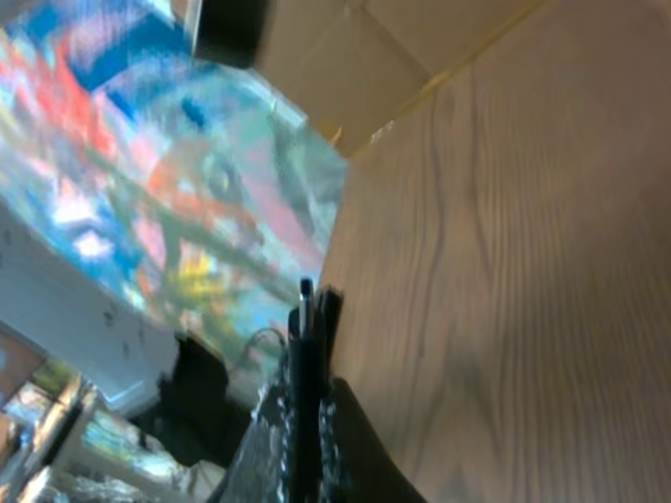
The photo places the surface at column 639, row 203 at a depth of 0.323 m.
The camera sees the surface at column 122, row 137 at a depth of 0.952 m.
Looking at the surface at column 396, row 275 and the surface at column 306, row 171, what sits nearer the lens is the surface at column 396, row 275.
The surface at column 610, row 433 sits 0.253 m from the camera.
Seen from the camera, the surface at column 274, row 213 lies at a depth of 1.027 m.
